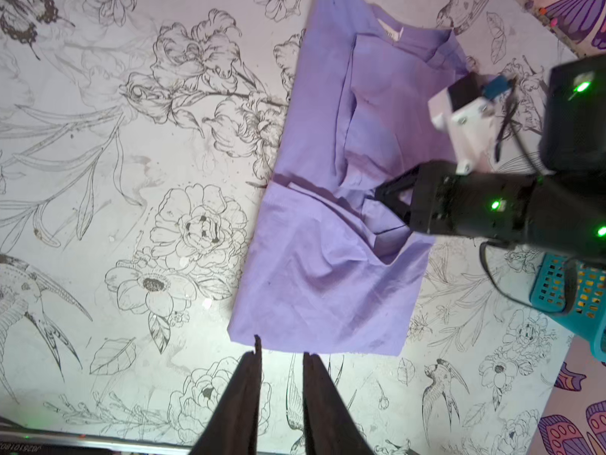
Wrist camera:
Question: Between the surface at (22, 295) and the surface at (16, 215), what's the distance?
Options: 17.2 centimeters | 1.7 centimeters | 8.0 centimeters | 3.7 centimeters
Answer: 8.0 centimeters

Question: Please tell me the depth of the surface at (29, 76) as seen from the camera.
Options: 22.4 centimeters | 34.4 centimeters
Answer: 22.4 centimeters

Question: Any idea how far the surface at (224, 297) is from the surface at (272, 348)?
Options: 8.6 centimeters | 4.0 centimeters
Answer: 8.6 centimeters

